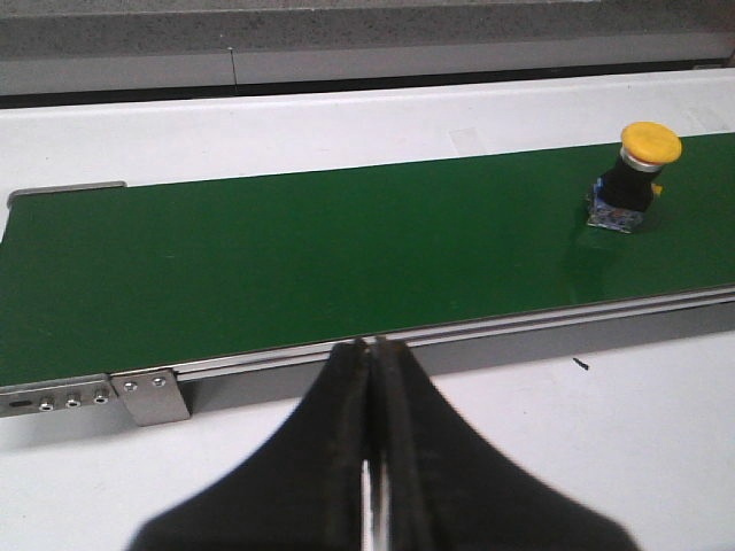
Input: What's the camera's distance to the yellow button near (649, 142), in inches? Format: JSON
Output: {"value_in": 14}
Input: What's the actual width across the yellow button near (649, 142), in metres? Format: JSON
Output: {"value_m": 0.03}
